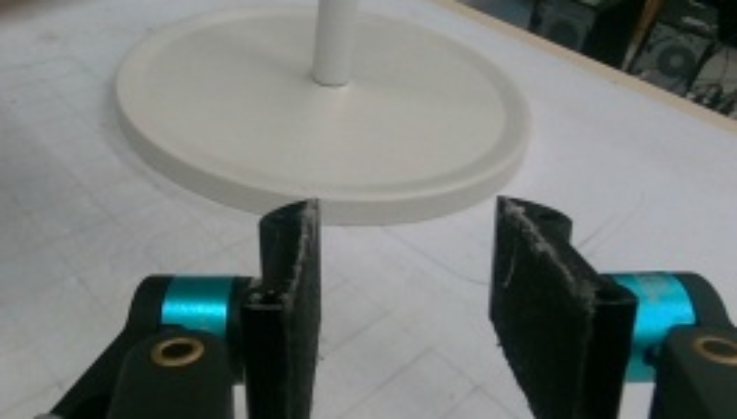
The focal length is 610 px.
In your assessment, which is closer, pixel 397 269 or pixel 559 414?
pixel 559 414

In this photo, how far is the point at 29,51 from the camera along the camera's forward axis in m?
0.32

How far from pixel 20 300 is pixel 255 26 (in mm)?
224

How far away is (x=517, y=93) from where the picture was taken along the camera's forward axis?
329mm

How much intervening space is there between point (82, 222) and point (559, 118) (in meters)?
0.25

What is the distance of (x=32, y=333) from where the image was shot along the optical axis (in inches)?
7.00

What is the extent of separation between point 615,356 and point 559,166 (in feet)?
0.77

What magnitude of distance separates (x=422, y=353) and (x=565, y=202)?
11.7 cm

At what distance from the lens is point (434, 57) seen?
0.35 meters

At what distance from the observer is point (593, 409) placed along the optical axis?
0.08 metres

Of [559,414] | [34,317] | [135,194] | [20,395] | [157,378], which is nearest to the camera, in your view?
[157,378]

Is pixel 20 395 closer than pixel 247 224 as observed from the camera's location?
Yes

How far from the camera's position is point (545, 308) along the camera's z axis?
88mm

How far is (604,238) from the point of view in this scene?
0.26 meters

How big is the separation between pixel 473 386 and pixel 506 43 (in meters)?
0.29

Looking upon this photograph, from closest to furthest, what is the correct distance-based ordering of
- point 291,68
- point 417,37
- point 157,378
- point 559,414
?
point 157,378, point 559,414, point 291,68, point 417,37

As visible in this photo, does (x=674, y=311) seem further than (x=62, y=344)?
No

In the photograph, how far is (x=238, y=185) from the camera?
0.23 m

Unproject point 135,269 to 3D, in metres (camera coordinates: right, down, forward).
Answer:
(-0.080, 0.021, 0.205)

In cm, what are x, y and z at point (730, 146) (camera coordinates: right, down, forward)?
(19.7, -3.4, 33.8)

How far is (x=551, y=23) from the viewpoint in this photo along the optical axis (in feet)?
5.05

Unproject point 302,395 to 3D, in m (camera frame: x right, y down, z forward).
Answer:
(-0.009, 0.025, 0.080)

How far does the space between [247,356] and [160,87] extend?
0.24m
